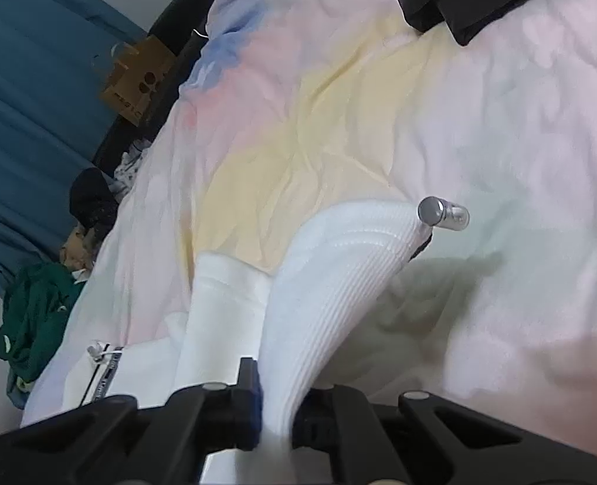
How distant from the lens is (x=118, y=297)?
0.524m

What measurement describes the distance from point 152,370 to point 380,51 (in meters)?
0.363

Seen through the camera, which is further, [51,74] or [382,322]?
[51,74]

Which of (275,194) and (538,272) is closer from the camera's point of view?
(538,272)

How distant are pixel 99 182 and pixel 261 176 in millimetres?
1170

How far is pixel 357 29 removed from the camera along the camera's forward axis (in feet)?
1.362

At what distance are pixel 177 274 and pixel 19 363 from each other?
1131 mm

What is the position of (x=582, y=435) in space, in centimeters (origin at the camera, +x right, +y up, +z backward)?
(11.2, -7.1, -13.2)

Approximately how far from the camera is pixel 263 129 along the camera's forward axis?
46.8 cm

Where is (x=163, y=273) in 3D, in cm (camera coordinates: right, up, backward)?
(-14.9, -3.4, -47.1)

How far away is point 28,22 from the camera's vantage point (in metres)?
1.625

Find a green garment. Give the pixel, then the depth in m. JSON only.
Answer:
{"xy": [34, 309], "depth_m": 1.271}

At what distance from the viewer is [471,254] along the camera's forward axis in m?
0.213

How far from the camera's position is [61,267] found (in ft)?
4.697

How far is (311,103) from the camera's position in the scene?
419 millimetres

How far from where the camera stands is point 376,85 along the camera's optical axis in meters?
0.349

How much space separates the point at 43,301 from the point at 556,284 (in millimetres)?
1491

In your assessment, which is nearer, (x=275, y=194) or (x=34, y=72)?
(x=275, y=194)
